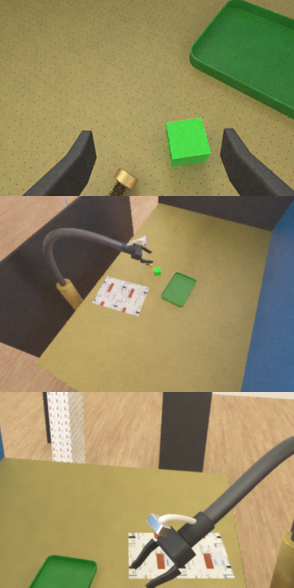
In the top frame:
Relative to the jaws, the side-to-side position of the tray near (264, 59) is 0.153m right.
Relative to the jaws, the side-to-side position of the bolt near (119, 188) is 0.038m left.
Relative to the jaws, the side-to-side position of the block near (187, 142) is 0.029m right.
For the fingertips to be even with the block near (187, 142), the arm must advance 0.072m.
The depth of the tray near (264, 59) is 0.308m.
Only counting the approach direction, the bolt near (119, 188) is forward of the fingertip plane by 0.052m.
